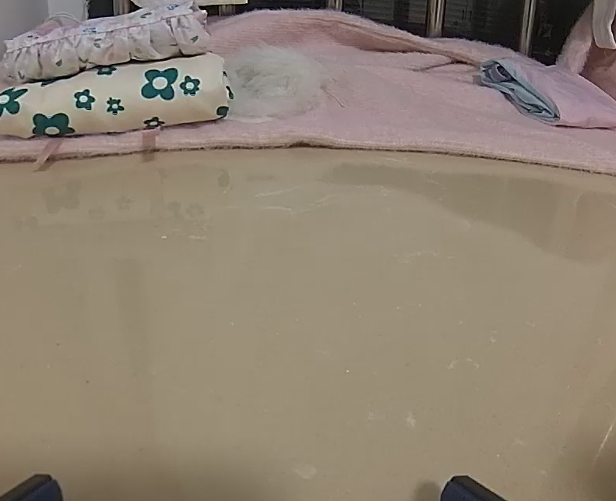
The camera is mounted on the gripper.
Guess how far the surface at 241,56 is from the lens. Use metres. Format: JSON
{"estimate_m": 0.500}
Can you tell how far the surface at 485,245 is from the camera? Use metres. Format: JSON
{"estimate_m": 0.304}
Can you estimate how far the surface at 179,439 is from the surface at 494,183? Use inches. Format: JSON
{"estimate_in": 11.9}
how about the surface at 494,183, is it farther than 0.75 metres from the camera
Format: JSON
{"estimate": false}
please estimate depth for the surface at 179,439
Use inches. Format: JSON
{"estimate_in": 6.7}
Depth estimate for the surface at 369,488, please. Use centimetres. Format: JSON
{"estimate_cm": 15.8}
